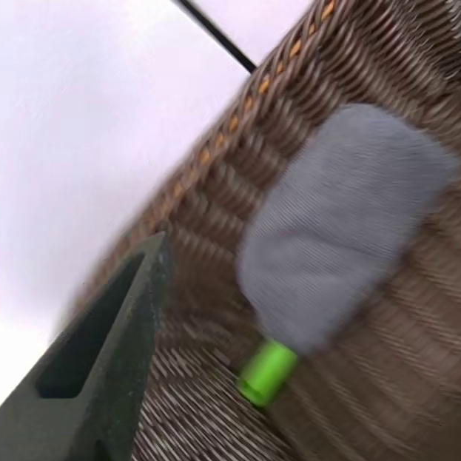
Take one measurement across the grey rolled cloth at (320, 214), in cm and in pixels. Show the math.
Real span ≈ 8.4 cm
Edges: (276, 182), (395, 269)
Span in the image = √((395 − 276)² + (269 − 182)²) = 147 px
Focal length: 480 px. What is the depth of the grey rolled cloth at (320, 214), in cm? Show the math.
Depth = focal length × real span / span in the image = 480 × 8.4 / 147 = 27.4 cm
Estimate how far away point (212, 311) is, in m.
0.295
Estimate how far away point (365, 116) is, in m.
0.256
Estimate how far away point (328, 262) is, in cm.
27.0
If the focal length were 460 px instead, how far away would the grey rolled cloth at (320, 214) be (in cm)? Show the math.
Depth = focal length × real span / span in the image = 460 × 8.4 / 147 = 26.3 cm
